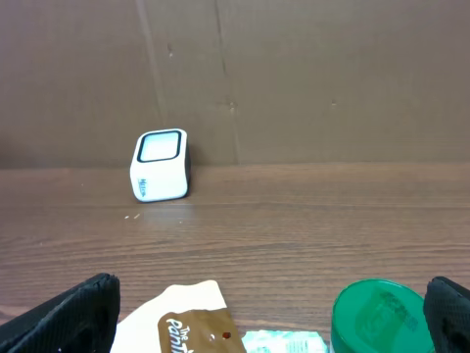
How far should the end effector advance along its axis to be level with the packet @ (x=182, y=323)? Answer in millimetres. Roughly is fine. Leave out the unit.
120
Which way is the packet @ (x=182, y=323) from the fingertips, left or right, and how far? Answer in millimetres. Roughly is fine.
left 79
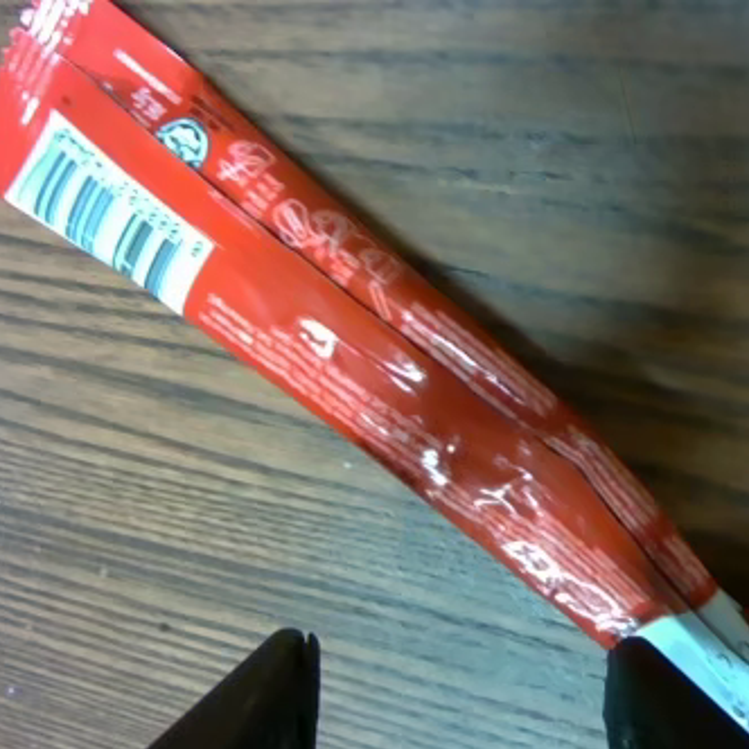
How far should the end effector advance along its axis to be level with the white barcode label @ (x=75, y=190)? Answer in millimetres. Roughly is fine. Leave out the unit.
36
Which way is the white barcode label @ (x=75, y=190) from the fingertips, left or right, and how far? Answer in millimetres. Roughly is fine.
left 57
